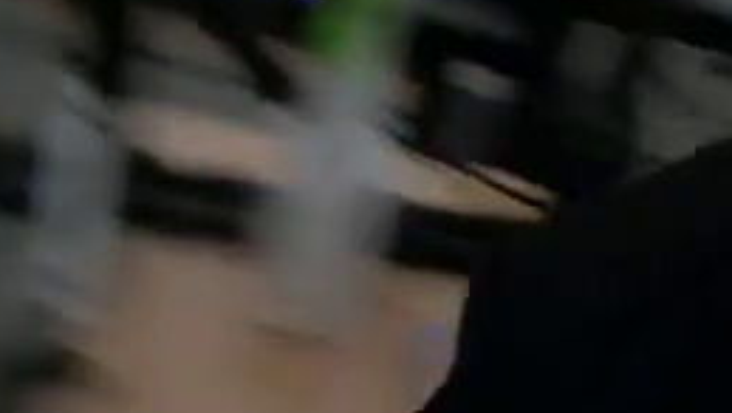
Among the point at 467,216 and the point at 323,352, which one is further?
the point at 467,216

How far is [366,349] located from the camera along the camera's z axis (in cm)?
63.4

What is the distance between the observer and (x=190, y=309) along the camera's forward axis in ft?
2.084

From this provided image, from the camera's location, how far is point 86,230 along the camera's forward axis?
61.9 cm

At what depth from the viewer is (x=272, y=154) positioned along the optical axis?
2.648ft

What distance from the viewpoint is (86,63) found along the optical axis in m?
0.616

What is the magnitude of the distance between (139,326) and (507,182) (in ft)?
1.240

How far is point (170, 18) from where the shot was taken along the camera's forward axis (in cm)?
61.0

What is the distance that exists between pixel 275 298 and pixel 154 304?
8.5 cm

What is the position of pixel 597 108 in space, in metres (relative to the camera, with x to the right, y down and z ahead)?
(0.179, -0.074, 0.710)

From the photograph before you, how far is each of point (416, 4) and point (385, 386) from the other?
56.8cm

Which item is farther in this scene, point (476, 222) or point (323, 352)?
point (476, 222)

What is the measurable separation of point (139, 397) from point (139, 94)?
204 millimetres

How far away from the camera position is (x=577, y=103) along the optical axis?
0.715 metres

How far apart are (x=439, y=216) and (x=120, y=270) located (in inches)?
10.17

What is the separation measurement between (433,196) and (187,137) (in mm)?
214

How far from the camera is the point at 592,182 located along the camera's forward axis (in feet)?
2.390

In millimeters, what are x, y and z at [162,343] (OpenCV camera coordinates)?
(-132, 90, 601)

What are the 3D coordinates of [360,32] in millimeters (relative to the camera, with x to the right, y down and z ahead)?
(-2, -94, 522)

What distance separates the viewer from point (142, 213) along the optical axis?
69.8 cm
